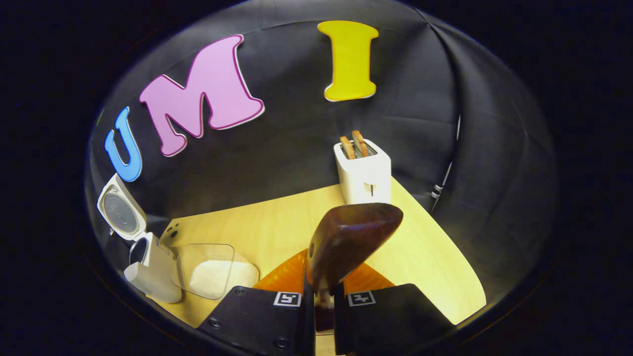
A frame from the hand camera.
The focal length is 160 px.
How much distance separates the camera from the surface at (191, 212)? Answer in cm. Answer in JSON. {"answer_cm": 56.2}
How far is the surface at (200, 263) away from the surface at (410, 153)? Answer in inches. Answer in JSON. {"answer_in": 30.6}
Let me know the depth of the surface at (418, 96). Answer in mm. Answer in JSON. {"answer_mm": 338}
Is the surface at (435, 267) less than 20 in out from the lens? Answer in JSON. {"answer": true}
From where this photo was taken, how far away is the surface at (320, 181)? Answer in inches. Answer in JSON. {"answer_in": 22.4}
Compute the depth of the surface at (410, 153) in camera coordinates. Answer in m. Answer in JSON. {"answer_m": 0.469}
